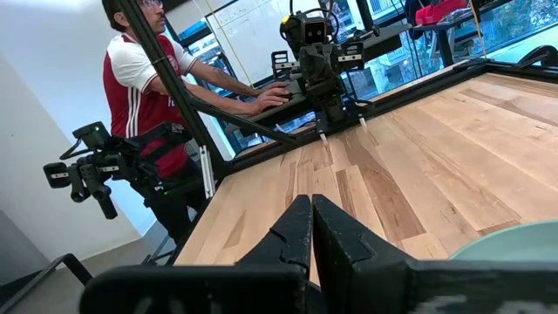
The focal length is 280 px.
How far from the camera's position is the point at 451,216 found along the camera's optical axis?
1.074 feet

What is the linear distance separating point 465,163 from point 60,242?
12.563 ft

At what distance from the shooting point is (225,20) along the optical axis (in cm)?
324.1

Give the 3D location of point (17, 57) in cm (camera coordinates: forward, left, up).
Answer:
(239.1, 226.9, 85.0)

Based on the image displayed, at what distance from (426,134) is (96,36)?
3368mm

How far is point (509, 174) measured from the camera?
34.7cm

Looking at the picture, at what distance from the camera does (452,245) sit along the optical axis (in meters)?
0.292

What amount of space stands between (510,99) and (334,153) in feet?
1.111

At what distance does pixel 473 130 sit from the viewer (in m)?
0.471

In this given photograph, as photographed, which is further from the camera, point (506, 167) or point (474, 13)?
point (474, 13)

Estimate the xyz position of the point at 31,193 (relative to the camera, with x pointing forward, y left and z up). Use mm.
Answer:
(2792, 2516, -357)

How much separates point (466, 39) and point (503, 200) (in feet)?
11.449

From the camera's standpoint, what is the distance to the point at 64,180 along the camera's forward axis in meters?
0.665

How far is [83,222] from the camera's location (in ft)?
9.625

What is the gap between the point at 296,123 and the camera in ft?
3.544

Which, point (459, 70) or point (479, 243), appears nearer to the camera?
point (479, 243)

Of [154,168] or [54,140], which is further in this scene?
[54,140]
